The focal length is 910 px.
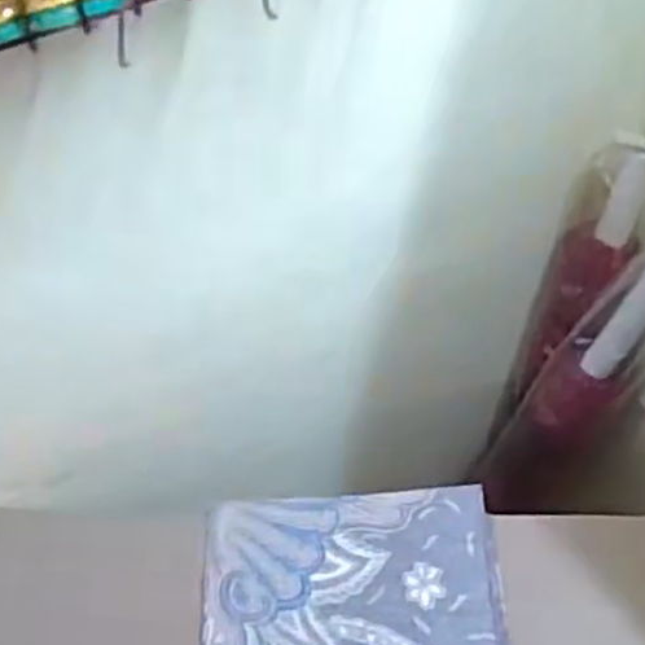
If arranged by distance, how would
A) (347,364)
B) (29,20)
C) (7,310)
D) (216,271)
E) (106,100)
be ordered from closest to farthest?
(29,20)
(106,100)
(7,310)
(216,271)
(347,364)

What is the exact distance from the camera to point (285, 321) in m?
0.84

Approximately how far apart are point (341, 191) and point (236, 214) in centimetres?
9.7

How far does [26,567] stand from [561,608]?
0.46 m

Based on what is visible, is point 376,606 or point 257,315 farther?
point 257,315

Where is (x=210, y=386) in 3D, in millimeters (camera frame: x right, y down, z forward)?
(-103, 59, 828)

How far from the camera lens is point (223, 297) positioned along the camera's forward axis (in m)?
0.79

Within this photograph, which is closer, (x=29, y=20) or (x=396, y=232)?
(x=29, y=20)

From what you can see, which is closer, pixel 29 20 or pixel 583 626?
pixel 29 20

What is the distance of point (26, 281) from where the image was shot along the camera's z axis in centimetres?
69.0

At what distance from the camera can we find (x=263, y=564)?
73.2 centimetres

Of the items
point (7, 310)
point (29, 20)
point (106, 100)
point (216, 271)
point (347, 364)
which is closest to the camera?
point (29, 20)

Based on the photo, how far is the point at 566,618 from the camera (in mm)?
796

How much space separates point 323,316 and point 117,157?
0.29m

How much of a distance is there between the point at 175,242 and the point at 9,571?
291 millimetres

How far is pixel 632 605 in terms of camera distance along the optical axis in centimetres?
77.1

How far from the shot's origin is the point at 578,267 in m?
0.92

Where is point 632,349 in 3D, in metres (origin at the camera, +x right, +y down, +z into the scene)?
(0.300, 0.027, 0.900)

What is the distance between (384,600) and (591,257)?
405 millimetres

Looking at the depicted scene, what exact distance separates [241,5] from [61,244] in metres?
0.22

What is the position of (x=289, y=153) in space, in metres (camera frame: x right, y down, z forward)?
(-0.026, -0.131, 0.731)

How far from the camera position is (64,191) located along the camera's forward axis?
25.36 inches

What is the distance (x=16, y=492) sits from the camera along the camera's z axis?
77.6cm
